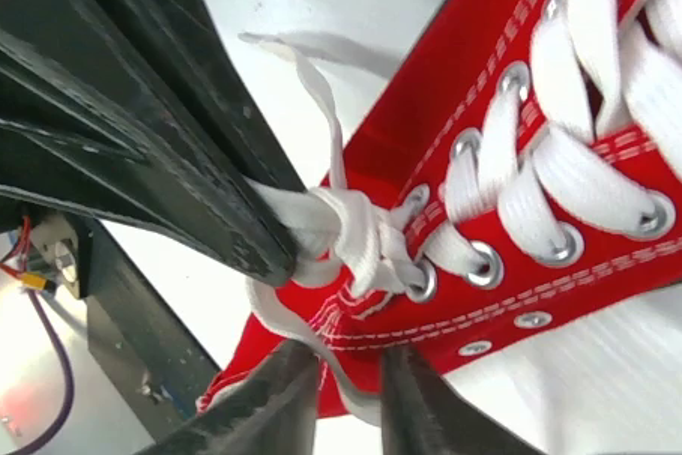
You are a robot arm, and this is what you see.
[request] How deep is the shoe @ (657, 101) relative to the fingertips, in the gripper's pointing direction, in centimetres?
[reply] 0.8 cm ahead.
[request] For alignment with the shoe, would you move the gripper left or right?
[reply] The answer is right.
